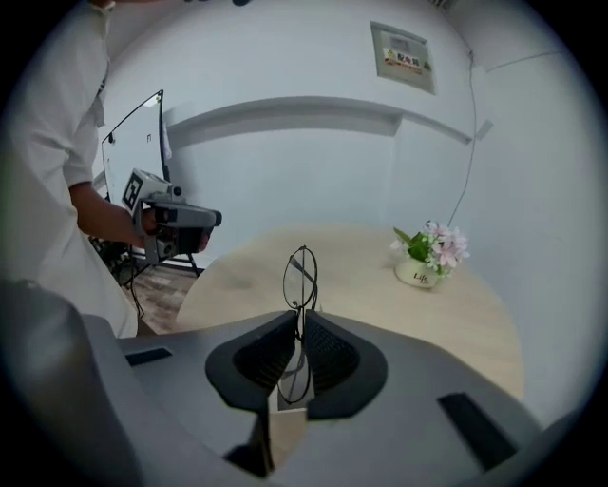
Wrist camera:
Query: I need to know which is nearer the camera, point (349, 165) or point (214, 268).
Result: point (214, 268)
Query: I need to know which is nearer the camera, point (278, 124) or point (189, 209).
Result: point (189, 209)
Query: I need to know which is nearer the camera, point (272, 295) or point (312, 248).
Result: point (272, 295)
Query: Please tell me the depth of point (411, 233) as seen from the camera. (in centimetres)
Result: approximately 99.7 cm
Query: How much distance lies between point (189, 209) and point (272, 295), point to point? (in centimetres)
Result: approximately 25.1 cm
Query: Estimate the real-world distance between point (349, 165) and point (278, 124). (in centimetres)
Result: approximately 56.1 cm
